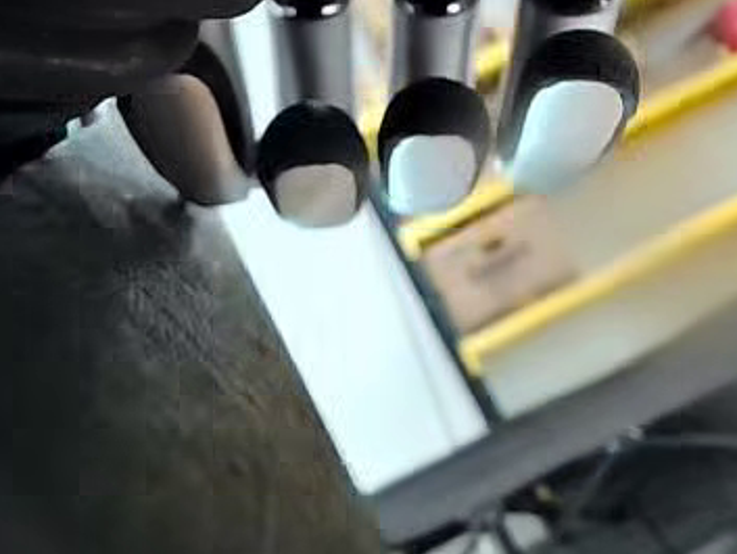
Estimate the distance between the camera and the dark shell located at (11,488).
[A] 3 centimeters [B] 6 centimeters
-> B
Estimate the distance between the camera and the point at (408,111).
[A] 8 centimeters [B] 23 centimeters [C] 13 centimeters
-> C
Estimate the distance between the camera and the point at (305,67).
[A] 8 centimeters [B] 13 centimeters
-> B
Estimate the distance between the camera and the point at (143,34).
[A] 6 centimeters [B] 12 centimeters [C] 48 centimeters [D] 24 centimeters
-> A
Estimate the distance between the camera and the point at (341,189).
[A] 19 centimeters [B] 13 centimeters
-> B
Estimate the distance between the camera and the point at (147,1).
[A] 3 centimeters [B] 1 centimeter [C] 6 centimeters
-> C
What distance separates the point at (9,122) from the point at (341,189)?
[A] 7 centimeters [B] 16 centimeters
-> A
